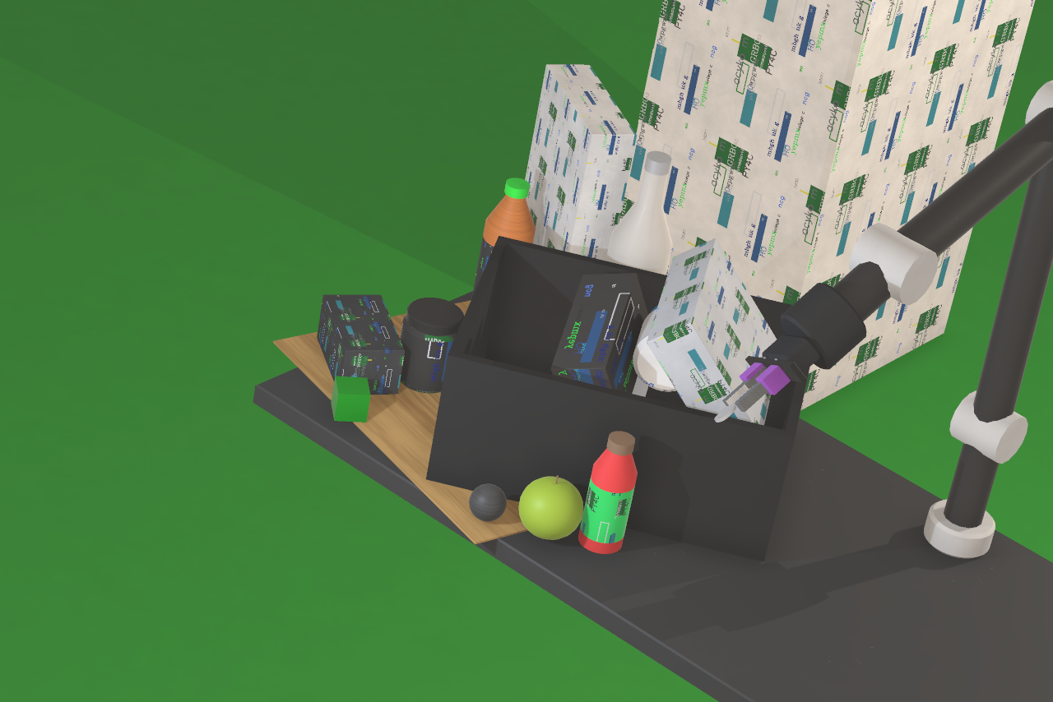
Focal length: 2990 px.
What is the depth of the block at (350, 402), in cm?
361.6
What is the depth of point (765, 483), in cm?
337.2
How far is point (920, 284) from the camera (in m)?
3.007
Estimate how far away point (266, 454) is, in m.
4.980
